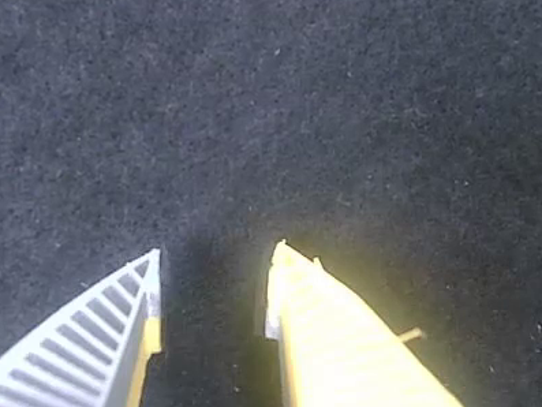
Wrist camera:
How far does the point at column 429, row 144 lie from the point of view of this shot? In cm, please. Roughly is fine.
Approximately 14 centimetres.
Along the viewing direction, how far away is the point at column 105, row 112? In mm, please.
About 128 millimetres.
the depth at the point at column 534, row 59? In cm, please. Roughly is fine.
It's roughly 14 centimetres from the lens.
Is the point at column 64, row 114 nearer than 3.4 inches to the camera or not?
no
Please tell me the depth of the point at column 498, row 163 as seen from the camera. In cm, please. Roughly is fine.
Approximately 14 centimetres.
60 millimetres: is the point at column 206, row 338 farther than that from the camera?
yes
